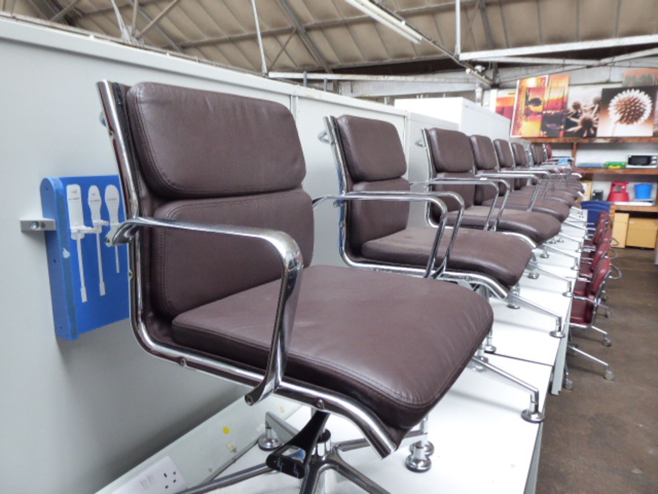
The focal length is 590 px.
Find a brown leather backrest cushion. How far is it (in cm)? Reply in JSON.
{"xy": [215, 189], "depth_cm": 119.4}
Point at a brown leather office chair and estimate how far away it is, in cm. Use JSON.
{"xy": [412, 244], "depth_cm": 176.5}
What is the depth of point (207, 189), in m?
1.176
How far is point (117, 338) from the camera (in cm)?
131.5
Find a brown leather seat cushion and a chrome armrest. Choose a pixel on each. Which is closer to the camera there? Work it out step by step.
Brown leather seat cushion: pixel (353, 334), depth ≈ 98.5 cm
Chrome armrest: pixel (285, 290), depth ≈ 87.4 cm
Depths: 87.4 < 98.5
Answer: chrome armrest
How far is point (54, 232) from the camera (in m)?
1.143
